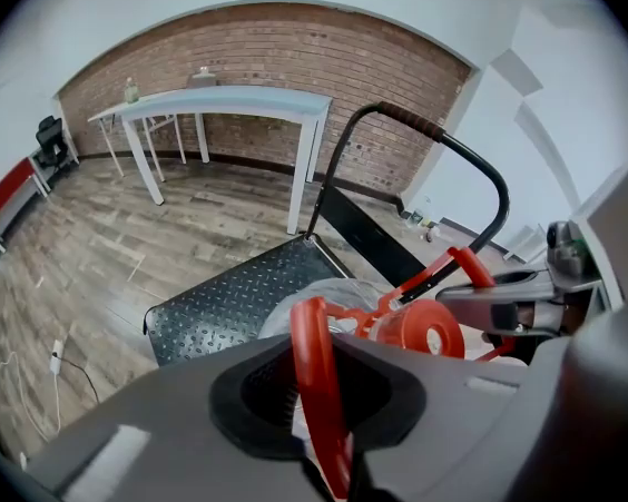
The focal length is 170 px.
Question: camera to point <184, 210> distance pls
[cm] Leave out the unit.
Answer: 101

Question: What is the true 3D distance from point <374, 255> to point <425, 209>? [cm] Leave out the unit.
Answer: 115

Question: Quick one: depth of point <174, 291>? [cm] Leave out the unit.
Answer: 70

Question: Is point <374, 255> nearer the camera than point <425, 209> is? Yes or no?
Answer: yes

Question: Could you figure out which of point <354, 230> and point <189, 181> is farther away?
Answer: point <189, 181>

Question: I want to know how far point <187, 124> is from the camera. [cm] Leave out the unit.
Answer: 113

